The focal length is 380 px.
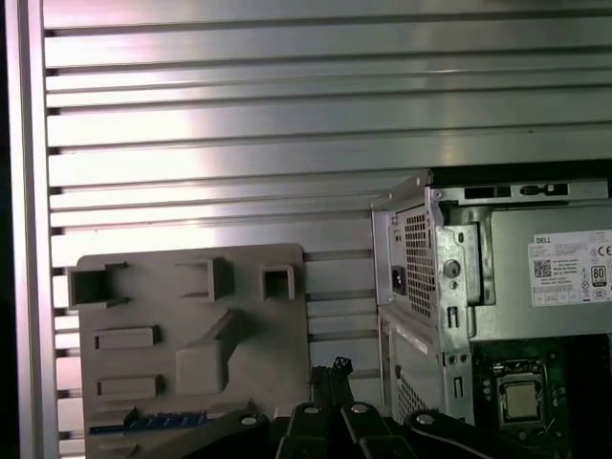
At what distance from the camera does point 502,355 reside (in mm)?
362

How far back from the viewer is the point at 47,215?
1.220 feet

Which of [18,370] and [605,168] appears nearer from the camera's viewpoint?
[605,168]

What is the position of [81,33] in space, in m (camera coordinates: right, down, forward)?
(-0.225, -0.203, 0.378)

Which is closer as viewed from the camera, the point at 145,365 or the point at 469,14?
the point at 145,365

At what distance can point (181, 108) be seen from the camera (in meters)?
0.38

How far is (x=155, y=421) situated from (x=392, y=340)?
9.02 inches

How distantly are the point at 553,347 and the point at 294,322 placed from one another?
252 mm

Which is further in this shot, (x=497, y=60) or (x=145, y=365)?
(x=497, y=60)

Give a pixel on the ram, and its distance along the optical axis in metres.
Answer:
[158, 419], 0.349 metres

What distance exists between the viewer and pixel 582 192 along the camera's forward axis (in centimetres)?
21.4

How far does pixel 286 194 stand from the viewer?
37.7cm

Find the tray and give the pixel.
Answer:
(248, 325)

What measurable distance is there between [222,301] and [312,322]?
9.0cm

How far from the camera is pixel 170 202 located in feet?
1.23

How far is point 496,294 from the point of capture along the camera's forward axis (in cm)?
22.0

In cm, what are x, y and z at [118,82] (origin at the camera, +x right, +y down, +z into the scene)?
(-18.7, -15.3, 37.8)

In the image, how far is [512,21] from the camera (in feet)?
1.27

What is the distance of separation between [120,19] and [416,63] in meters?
0.30
